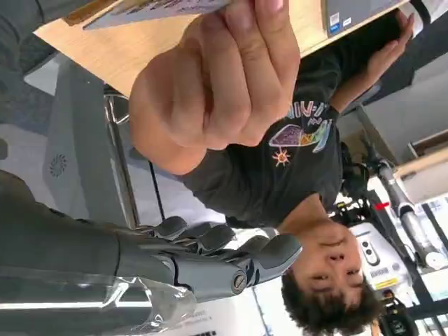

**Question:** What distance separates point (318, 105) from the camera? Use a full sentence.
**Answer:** From the lens, point (318, 105) is about 78.4 cm away.

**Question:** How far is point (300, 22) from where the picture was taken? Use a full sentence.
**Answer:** From the lens, point (300, 22) is about 54.5 cm away.

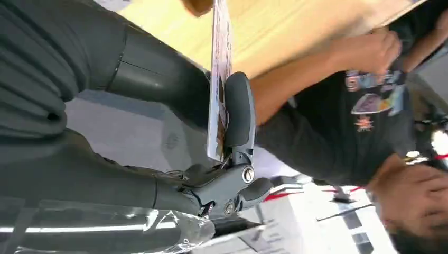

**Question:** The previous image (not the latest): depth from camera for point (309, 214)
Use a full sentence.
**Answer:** In camera coordinates, point (309, 214) has a depth of 75.6 cm.

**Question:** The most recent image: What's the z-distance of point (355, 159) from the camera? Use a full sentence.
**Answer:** Seen from the camera, point (355, 159) lies at a depth of 57.0 cm.

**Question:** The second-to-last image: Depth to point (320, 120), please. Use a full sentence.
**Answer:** The estimated depth of point (320, 120) from the camera is 78.8 cm.

